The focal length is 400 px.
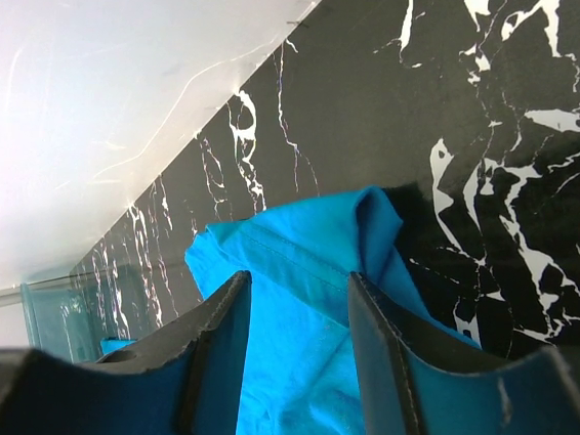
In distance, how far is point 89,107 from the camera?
19.0 centimetres

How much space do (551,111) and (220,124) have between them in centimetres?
16.9

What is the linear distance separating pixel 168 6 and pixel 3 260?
1.589 ft

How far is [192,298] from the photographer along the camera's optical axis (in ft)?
0.963

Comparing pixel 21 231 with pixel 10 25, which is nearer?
pixel 10 25

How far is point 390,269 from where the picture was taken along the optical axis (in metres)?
0.138

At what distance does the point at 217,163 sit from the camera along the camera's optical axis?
0.236m

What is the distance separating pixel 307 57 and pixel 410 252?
0.088 m

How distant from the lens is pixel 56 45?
0.467ft

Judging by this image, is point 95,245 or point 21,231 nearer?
point 21,231

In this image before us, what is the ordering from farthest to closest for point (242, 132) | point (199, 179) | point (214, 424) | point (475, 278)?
point (199, 179), point (242, 132), point (475, 278), point (214, 424)

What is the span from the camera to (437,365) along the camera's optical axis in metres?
0.062

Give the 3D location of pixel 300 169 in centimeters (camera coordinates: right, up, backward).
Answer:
(0.5, 2.1, -17.6)

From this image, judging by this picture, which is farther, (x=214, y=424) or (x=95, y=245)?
(x=95, y=245)

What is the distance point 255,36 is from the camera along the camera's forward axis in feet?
0.549

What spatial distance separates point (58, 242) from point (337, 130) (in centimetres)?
43.6

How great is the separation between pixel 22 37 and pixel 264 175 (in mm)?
106

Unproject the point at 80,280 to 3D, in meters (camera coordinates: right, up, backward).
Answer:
(-0.354, -0.108, -0.684)

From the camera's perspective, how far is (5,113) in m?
0.176

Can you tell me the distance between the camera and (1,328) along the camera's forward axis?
755 millimetres

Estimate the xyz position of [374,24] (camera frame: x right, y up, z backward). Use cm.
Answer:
(2.8, 6.5, -13.5)

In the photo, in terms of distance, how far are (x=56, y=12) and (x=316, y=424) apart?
0.180 metres

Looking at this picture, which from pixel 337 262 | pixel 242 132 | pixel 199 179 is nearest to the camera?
pixel 337 262
